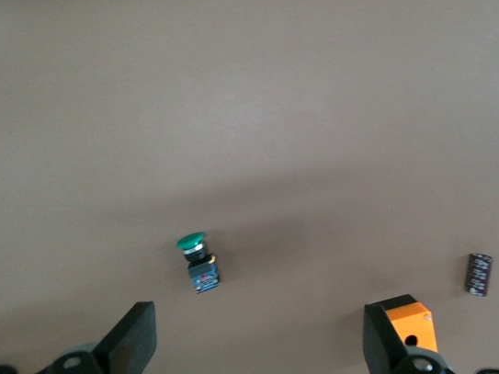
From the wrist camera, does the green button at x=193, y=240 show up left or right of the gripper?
left

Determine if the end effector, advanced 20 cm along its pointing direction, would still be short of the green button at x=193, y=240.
yes

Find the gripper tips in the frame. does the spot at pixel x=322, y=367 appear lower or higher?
lower

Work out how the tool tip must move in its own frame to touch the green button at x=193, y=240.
11.4 cm left; 5.5 cm down; 32.2 cm forward

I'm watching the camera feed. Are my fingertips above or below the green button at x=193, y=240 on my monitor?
below

